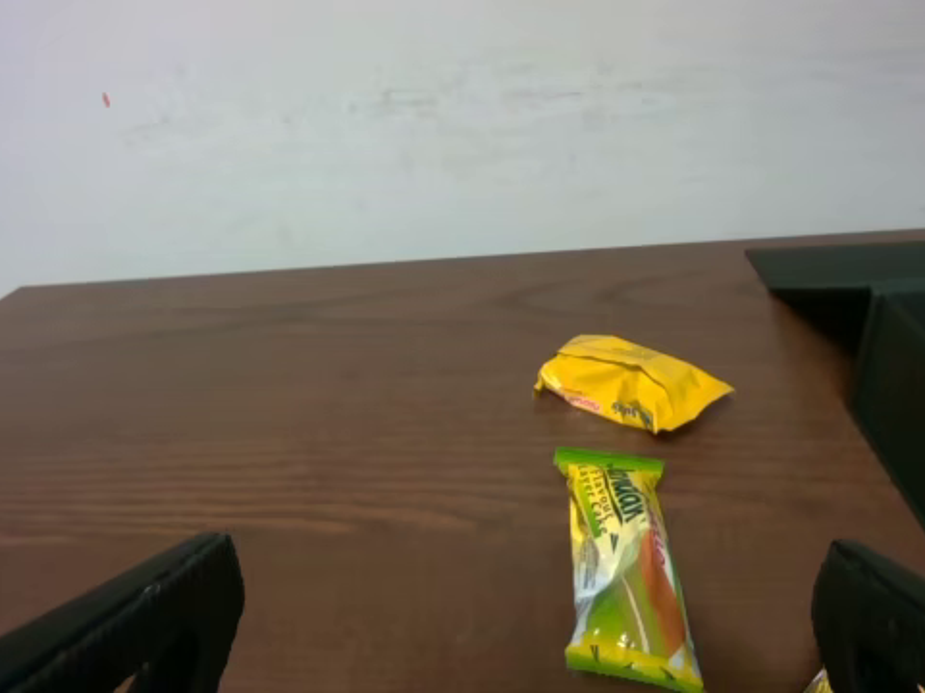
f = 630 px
the yellow Apollo packet near (x=623, y=382) aperture needed: 1.9 inches.
d(the yellow Apollo packet near (x=623, y=382), the green packet near (x=631, y=643)): 6.6 inches.
nearer to lens (the yellow Apollo packet near (x=623, y=382) / the green packet near (x=631, y=643)): The green packet.
